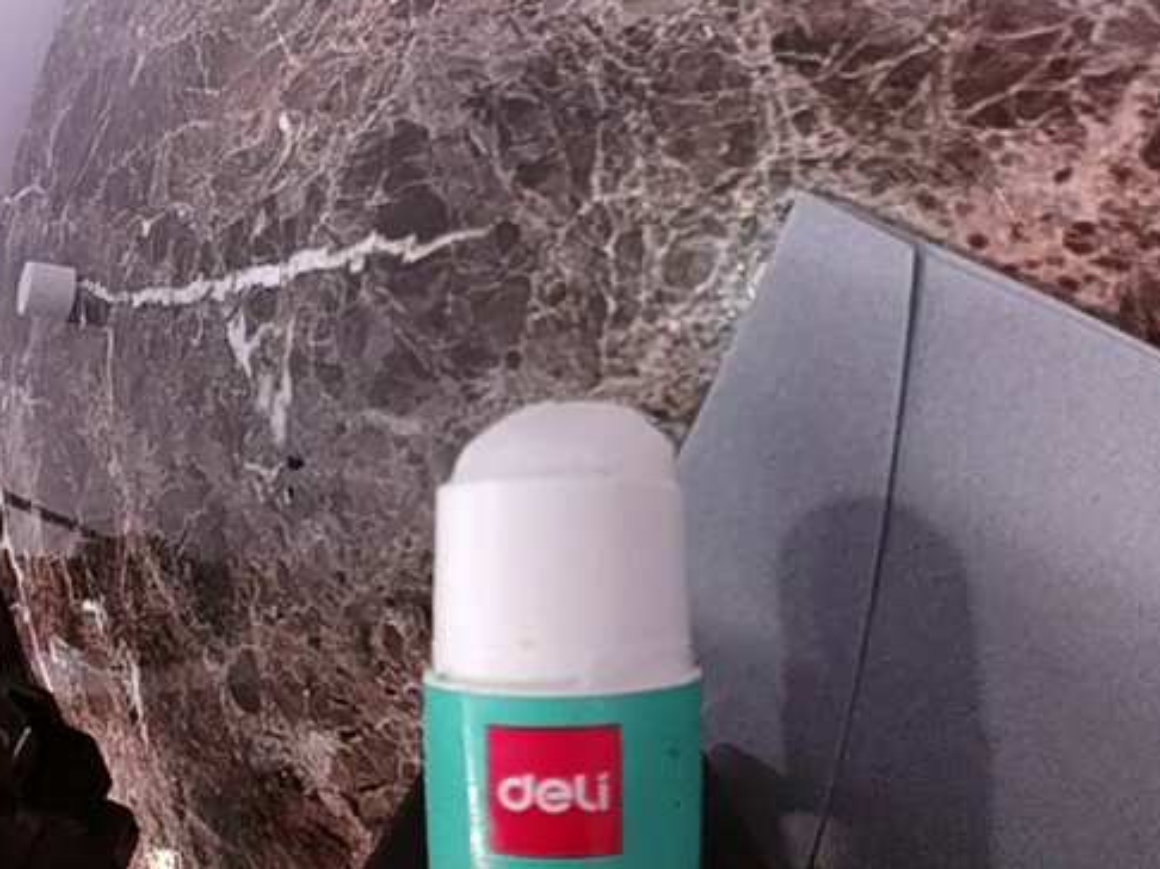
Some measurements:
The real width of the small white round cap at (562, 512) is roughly 2 cm.
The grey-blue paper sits 7 cm from the camera.
